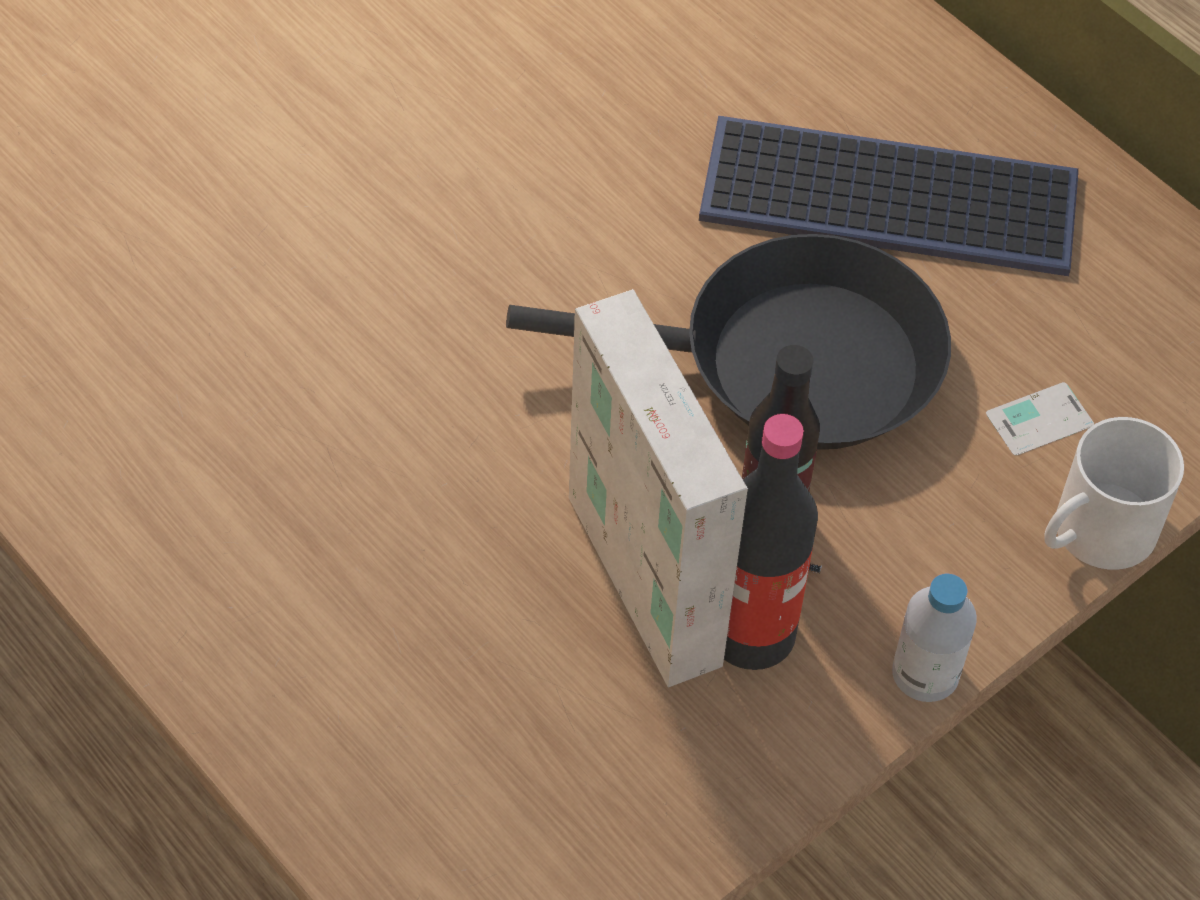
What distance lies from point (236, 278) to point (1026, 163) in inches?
30.58

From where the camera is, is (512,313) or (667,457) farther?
(512,313)

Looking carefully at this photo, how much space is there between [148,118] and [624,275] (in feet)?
1.661

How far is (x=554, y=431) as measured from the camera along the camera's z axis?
224.3cm

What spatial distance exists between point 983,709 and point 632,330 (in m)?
1.261

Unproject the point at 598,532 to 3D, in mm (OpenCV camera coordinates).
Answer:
(-1, 72, 2142)

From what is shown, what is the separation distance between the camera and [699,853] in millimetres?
2009

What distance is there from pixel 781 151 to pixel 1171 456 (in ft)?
1.703

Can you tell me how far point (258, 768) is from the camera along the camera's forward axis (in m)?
2.041

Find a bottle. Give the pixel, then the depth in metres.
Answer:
(772, 552), 1.955 metres

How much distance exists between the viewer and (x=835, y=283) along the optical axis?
2.342m

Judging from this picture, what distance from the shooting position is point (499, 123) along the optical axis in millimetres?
2455

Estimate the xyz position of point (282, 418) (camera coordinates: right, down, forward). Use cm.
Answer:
(-28.8, -2.9, 224.3)

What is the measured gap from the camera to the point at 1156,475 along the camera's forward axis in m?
2.175

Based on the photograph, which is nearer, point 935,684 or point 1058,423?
point 935,684

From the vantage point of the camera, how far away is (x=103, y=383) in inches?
88.95

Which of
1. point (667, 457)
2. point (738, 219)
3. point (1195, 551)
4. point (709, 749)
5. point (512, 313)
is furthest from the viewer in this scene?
point (1195, 551)

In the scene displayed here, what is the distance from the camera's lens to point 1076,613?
214.9cm

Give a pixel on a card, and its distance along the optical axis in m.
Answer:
(1039, 418), 2.266 m
